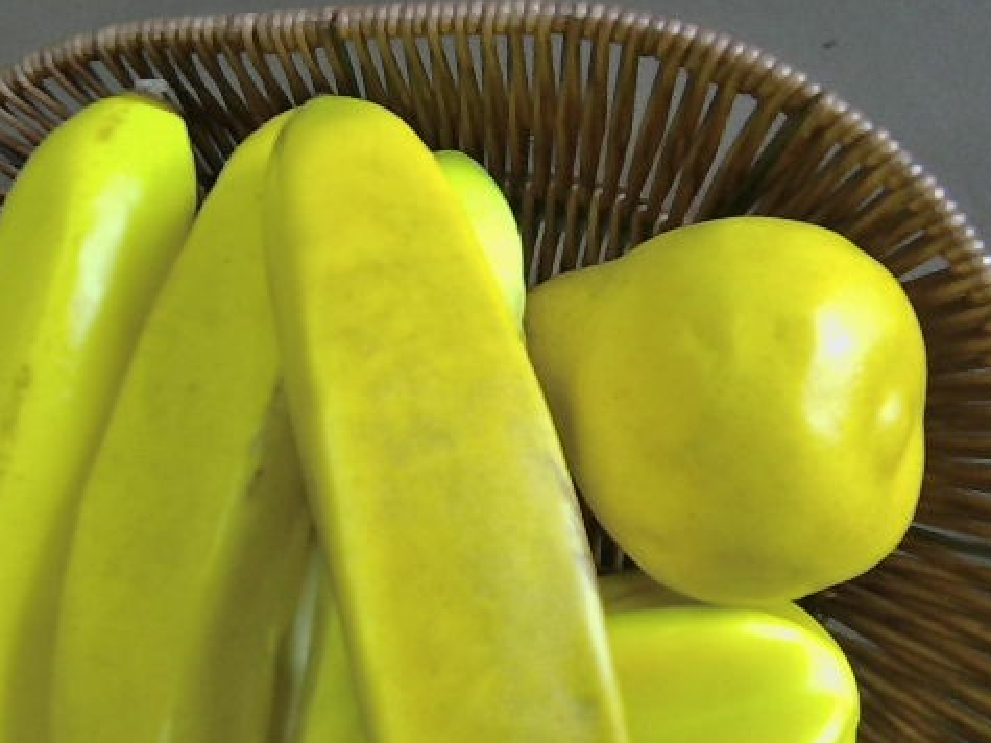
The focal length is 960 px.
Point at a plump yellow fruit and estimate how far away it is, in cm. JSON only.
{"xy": [735, 368], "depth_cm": 17.0}
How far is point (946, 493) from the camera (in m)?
0.21
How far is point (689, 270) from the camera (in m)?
0.18
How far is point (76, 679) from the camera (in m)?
0.16
